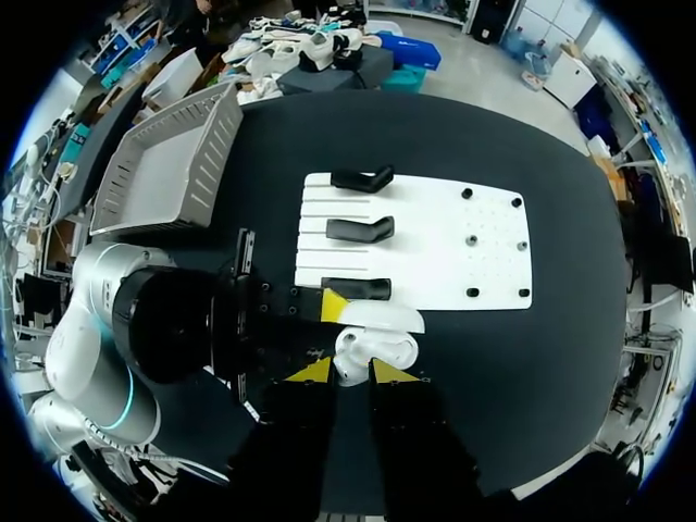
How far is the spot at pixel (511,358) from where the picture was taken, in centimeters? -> 23.4 cm.
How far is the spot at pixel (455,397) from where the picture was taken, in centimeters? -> 23.5 cm.
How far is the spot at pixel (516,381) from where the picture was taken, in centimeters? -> 23.0 cm.
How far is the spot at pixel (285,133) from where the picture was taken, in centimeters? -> 28.6 cm.
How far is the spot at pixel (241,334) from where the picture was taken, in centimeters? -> 14.5 cm.
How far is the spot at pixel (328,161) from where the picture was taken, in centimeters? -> 27.5 cm.
